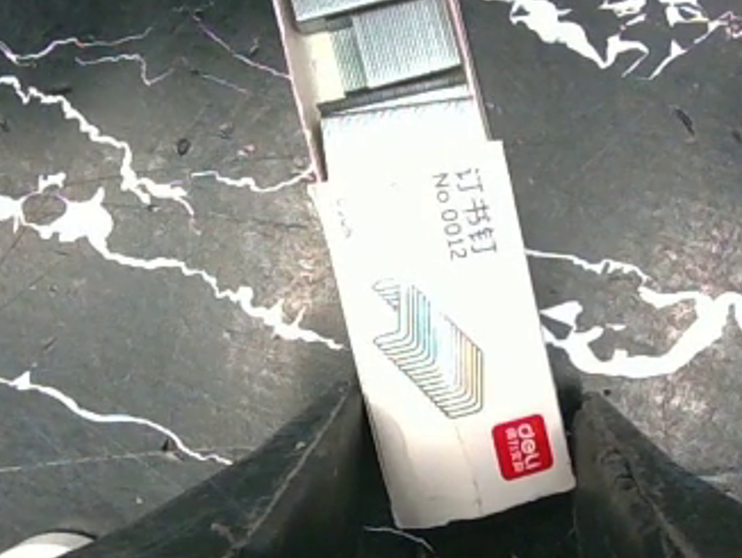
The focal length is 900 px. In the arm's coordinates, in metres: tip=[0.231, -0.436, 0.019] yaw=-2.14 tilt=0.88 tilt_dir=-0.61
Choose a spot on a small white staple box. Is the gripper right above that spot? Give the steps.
Small white staple box: at (444, 345)
Going straight down, the gripper lands at: (466, 412)
Offset right in the picture ≈ -0.004 m
Offset up in the picture ≈ 0.012 m
Picture right, in the arm's axes = (cos(yaw), sin(yaw)) = (cos(-2.14), sin(-2.14)) = (-0.539, -0.842)
Picture up, in the arm's axes = (-sin(yaw), cos(yaw)) = (0.842, -0.539)
Move = offset right × picture right + offset up × picture up = -0.004 × (-0.539, -0.842) + 0.012 × (0.842, -0.539) = (0.012, -0.003) m
Target = tip + move = (0.231, -0.436) + (0.012, -0.003) = (0.243, -0.439) m
Distance to move = √(0.012² + (-0.003)²) = 0.012 m
Lined up (within 0.02 m)? 0.012 < 0.02, so yes
